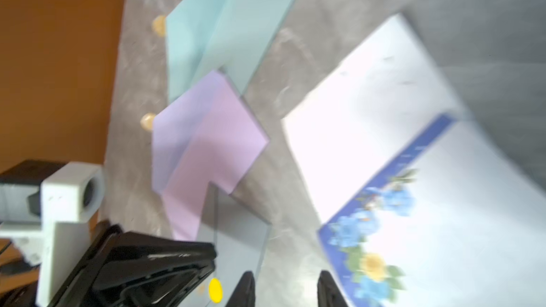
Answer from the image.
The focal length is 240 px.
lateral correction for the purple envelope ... left
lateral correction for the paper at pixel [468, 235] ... right
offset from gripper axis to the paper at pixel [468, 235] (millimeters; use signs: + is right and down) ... (110, 21)
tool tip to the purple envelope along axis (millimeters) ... 223
